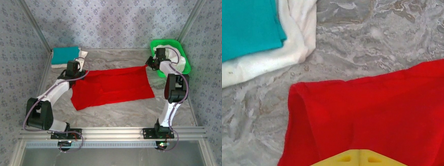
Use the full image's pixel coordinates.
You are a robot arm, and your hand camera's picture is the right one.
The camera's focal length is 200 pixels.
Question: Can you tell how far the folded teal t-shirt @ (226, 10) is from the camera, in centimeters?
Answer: Estimated at 29.4 cm.

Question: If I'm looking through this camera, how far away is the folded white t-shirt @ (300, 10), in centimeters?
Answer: Estimated at 30.8 cm.

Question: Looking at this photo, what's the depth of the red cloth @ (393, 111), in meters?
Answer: Its depth is about 0.213 m.

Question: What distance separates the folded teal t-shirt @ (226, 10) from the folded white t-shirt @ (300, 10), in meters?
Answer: Around 0.099 m, point to point.

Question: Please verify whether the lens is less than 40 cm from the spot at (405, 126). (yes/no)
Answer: Yes

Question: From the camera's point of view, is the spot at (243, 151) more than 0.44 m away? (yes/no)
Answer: No

